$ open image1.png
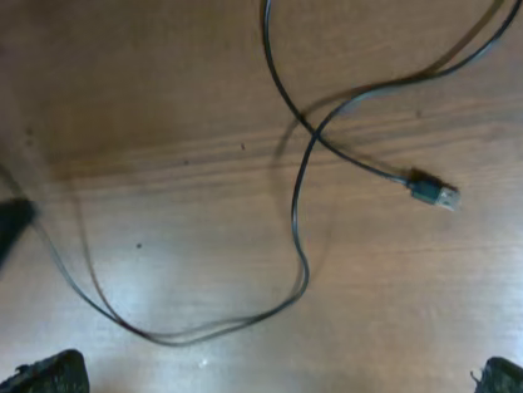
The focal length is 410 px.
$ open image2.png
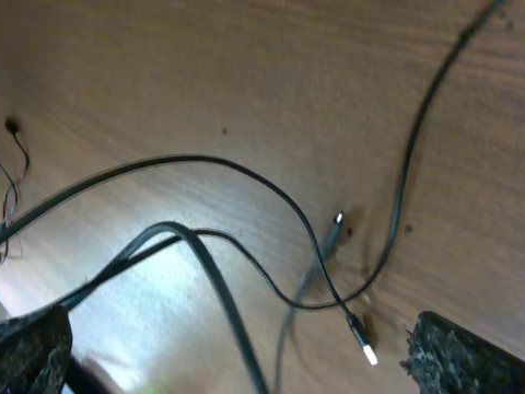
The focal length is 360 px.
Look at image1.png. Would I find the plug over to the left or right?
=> Right.
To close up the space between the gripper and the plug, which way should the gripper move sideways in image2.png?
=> Right.
